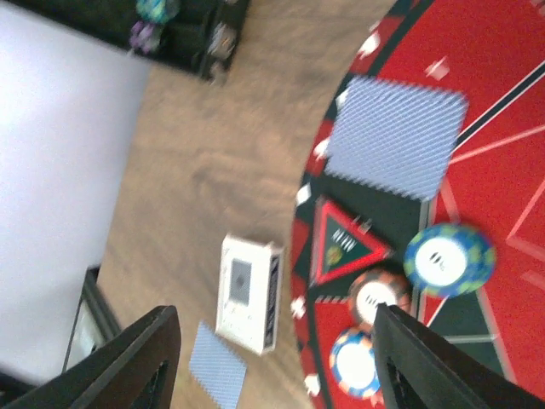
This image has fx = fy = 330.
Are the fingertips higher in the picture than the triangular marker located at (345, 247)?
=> No.
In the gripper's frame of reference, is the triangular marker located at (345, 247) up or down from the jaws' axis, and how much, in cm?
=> Down 6.1 centimeters.
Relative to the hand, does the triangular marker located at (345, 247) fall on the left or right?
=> Right.
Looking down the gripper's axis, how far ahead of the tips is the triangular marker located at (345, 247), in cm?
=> 13.7 centimeters.
